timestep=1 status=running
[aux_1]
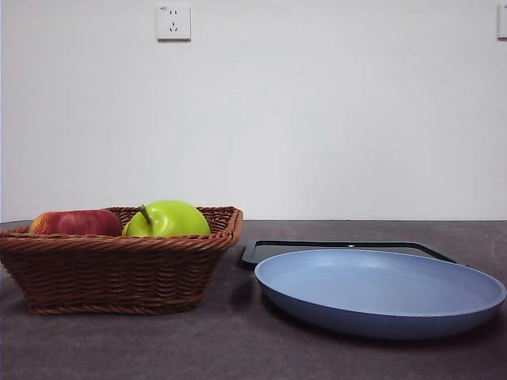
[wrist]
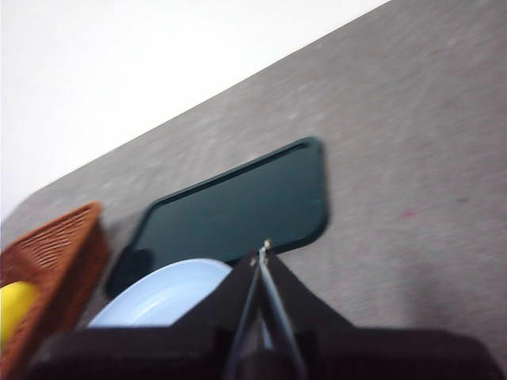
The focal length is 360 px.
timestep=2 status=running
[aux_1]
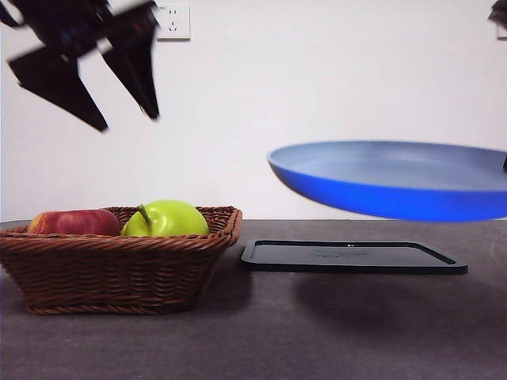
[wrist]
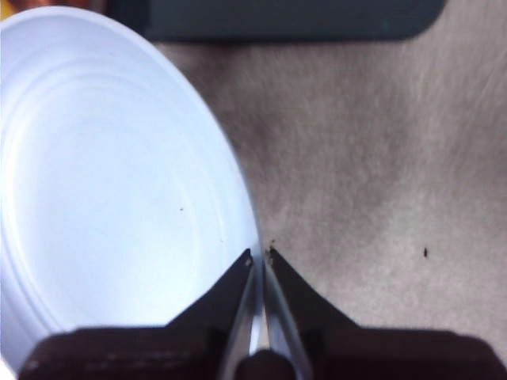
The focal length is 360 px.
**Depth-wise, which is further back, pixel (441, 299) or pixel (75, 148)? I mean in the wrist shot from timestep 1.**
pixel (75, 148)

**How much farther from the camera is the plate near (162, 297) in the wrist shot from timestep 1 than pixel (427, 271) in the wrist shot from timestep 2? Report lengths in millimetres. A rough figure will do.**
116 mm

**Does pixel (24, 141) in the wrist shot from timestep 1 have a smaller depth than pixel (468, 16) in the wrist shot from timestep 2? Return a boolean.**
false

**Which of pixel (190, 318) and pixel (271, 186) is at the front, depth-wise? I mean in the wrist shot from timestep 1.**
pixel (190, 318)

